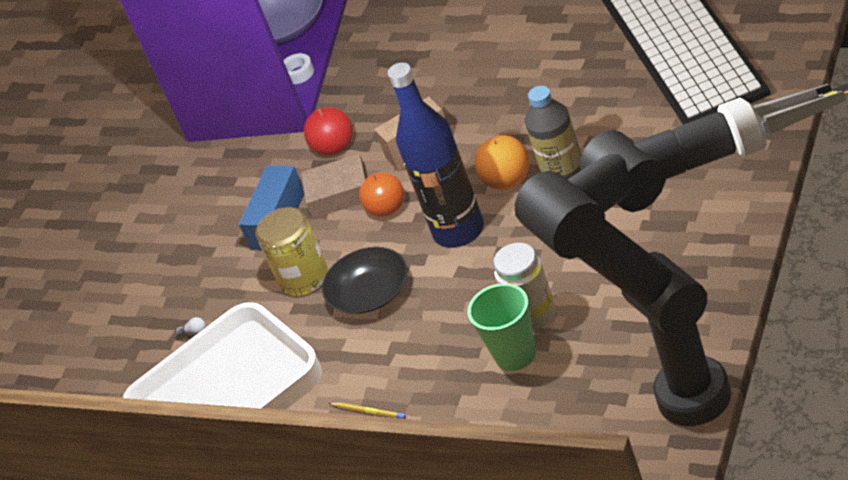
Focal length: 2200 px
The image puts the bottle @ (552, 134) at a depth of 9.9 ft.
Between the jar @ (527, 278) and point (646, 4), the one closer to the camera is the jar @ (527, 278).
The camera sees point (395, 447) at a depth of 7.9 ft.
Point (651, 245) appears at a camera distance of 9.7 ft.
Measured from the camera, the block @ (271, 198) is 10.4 ft away.
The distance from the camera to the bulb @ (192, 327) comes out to 10.1 ft.
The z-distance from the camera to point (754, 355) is 9.2 ft.
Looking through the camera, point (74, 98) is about 11.6 ft away.
